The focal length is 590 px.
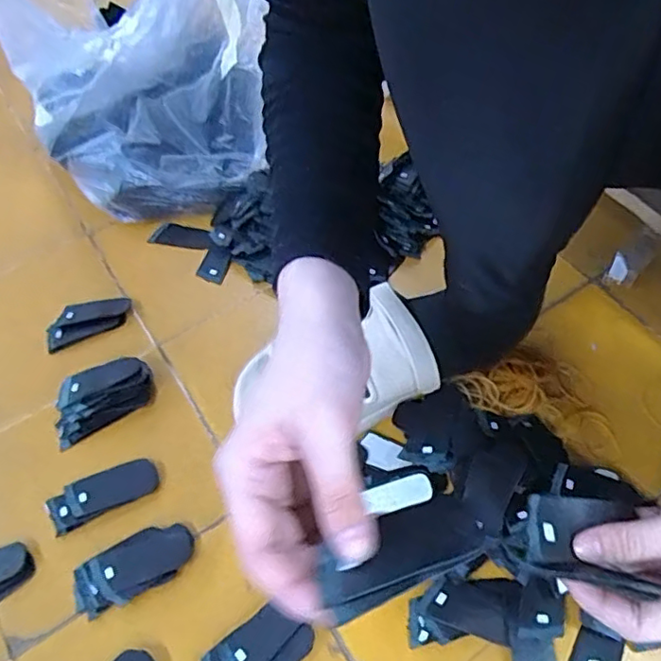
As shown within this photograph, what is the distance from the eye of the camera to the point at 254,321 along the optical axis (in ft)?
2.001

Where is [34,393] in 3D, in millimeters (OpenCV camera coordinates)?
(-281, 63, 603)

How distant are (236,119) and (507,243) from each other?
0.426 meters

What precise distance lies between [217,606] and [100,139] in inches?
20.07

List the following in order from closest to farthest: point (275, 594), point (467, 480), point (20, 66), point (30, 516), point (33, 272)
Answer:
point (275, 594), point (467, 480), point (30, 516), point (20, 66), point (33, 272)

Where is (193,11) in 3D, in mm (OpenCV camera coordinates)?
(-135, -321, 632)

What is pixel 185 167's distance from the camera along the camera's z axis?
26.86 inches

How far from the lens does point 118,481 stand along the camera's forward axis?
0.520 metres

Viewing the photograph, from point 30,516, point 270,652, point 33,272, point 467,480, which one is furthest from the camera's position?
point 33,272

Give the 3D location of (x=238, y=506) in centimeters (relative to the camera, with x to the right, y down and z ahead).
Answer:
(-3.6, 7.2, 24.2)

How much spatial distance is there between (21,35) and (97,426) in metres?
0.370

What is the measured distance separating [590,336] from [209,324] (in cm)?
37.9

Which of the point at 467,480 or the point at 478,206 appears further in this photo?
the point at 467,480

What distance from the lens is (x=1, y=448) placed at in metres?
0.562

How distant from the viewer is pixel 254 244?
632mm

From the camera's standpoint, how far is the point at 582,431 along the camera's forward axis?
49.0 cm

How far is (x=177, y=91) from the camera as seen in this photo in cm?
68.4

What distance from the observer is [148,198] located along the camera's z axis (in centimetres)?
68.2

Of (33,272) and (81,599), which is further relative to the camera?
(33,272)

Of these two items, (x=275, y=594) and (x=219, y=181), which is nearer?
(x=275, y=594)

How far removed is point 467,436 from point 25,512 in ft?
1.219

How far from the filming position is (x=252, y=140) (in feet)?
2.271
